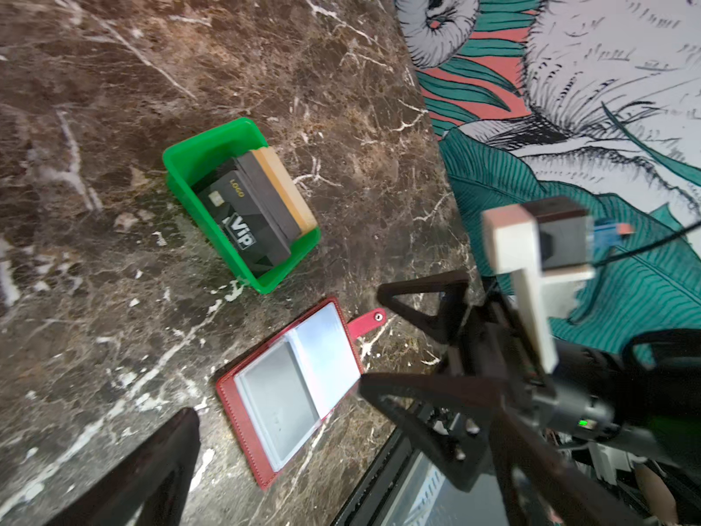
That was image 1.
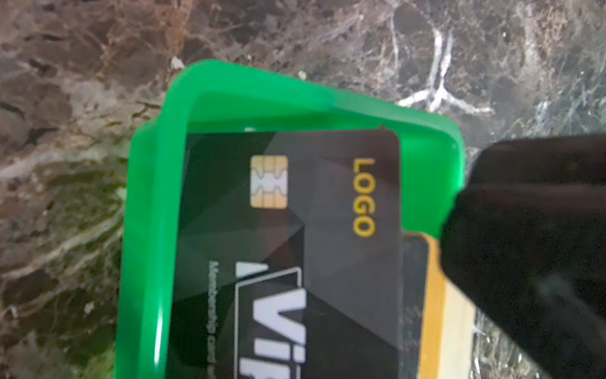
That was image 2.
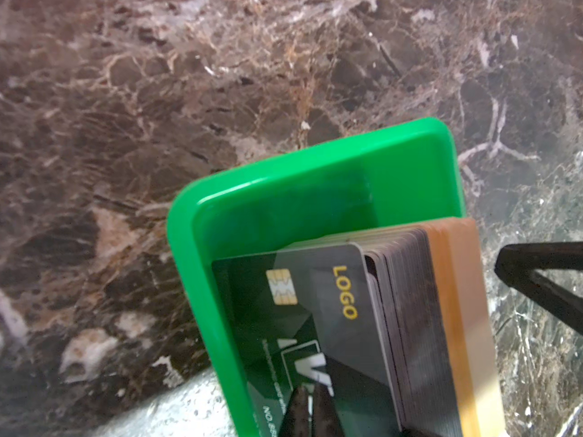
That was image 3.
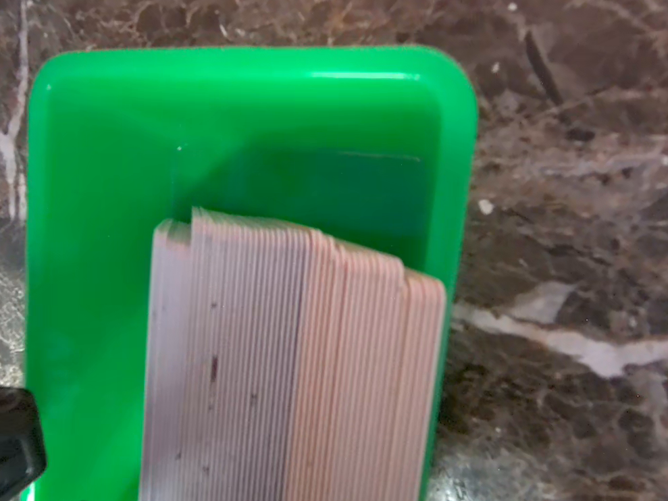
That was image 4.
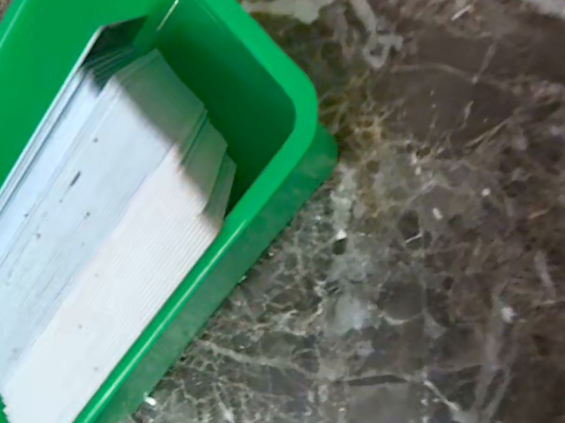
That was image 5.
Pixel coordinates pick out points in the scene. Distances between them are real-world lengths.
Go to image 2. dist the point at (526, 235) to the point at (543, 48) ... 9.0 inches
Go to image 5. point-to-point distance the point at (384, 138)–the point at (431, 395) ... 2.6 inches
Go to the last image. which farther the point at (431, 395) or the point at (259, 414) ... the point at (259, 414)
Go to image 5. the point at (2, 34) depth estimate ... 6.8 inches
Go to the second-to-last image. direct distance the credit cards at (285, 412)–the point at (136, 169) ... 3.0 inches
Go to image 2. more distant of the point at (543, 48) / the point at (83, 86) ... the point at (543, 48)
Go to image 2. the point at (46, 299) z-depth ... 3.8 inches
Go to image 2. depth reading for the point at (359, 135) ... 3.8 inches
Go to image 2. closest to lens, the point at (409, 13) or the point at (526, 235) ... the point at (526, 235)
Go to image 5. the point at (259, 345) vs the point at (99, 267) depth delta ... 1.2 inches
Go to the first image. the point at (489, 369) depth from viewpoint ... 7.1 inches
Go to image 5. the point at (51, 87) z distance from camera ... 7.4 inches
